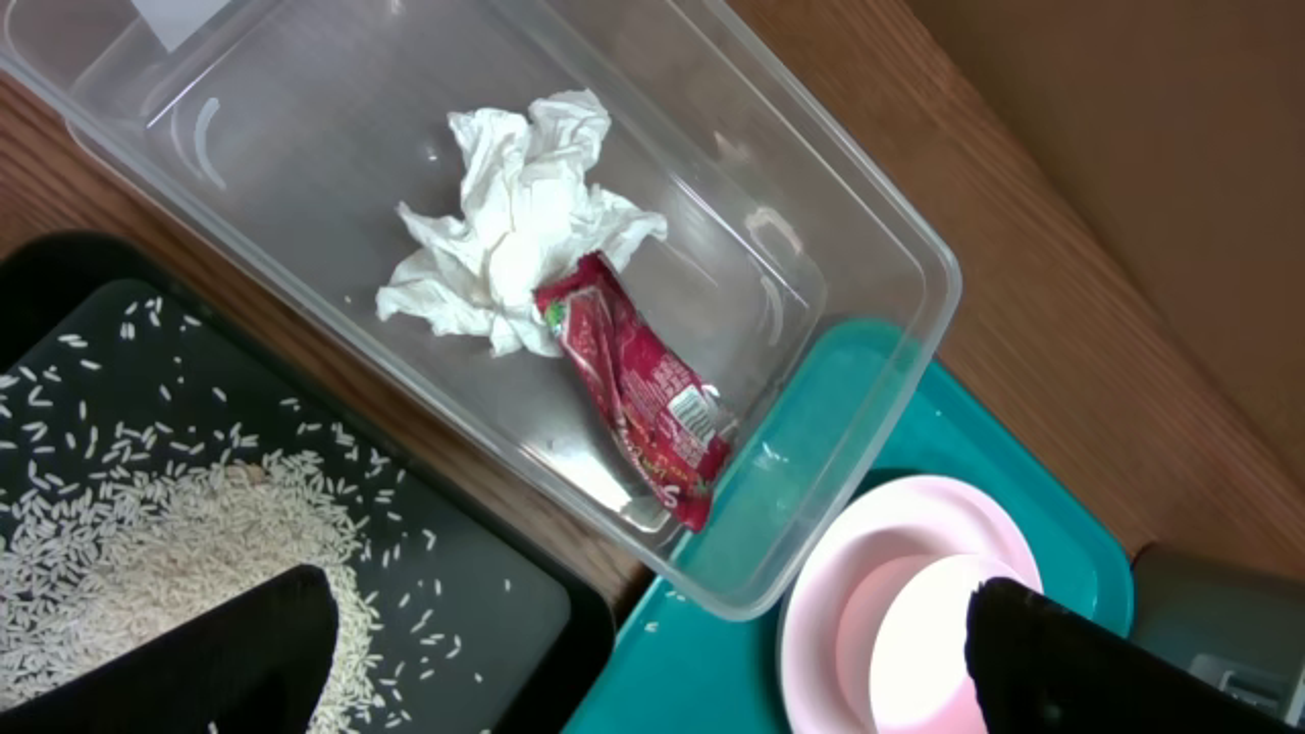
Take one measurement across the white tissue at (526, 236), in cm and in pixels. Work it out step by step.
Real size ≈ 12.2 cm
Edges: (492, 345), (573, 93)
Size in pixels = sqrt((573 - 492)^2 + (345 - 93)^2) = 265 px
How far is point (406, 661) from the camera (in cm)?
29.6
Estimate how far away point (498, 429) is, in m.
0.314
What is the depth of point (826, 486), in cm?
26.8
